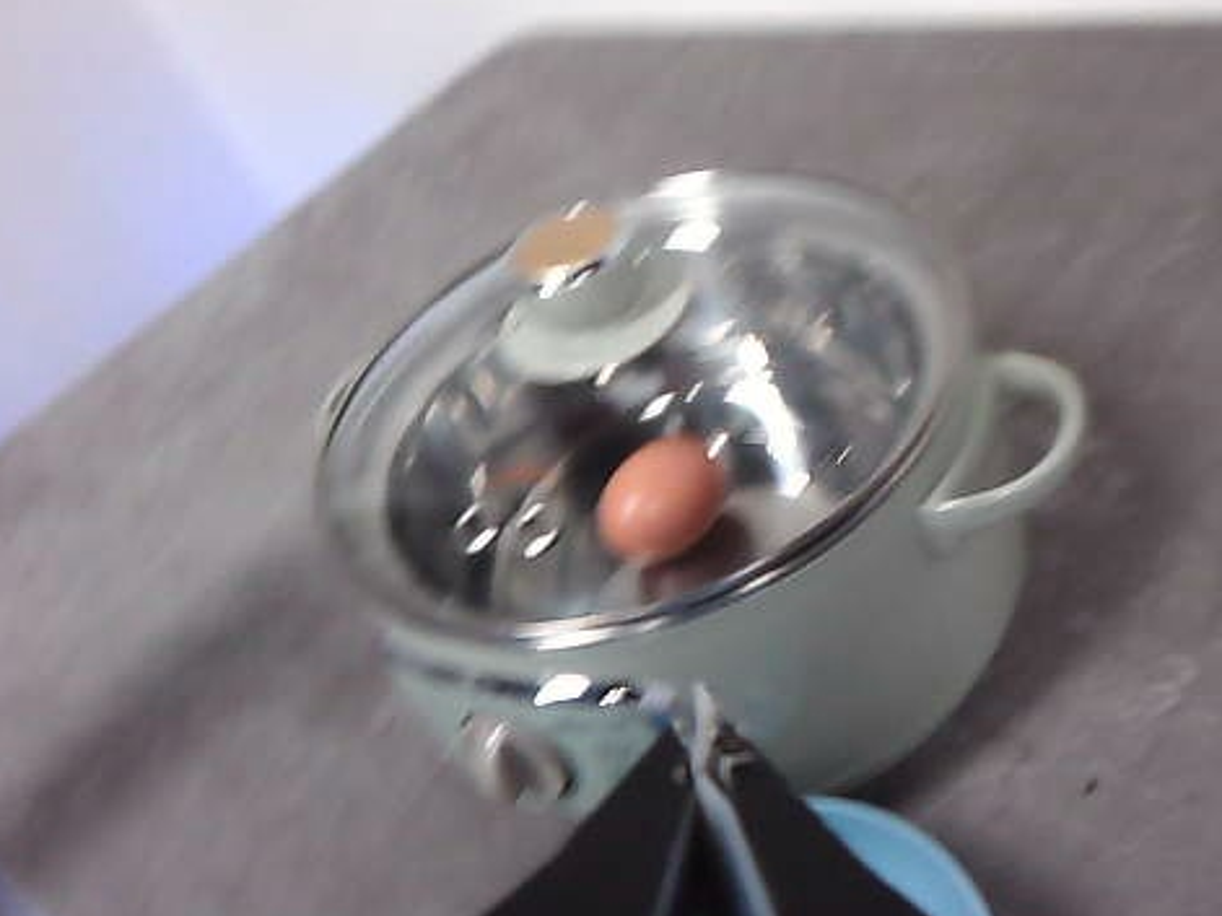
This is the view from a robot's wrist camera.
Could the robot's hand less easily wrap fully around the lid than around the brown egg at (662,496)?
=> Yes.
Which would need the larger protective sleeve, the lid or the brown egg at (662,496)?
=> The lid.
